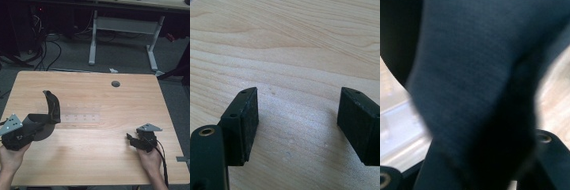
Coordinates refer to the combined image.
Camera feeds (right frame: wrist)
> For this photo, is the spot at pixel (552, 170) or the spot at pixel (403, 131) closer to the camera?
The spot at pixel (552, 170).
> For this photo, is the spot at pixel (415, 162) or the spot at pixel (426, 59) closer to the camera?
The spot at pixel (426, 59).
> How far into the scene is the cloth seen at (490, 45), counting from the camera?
2.5 inches.
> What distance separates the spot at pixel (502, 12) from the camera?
2.5 inches.
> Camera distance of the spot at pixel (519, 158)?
2.9 inches.
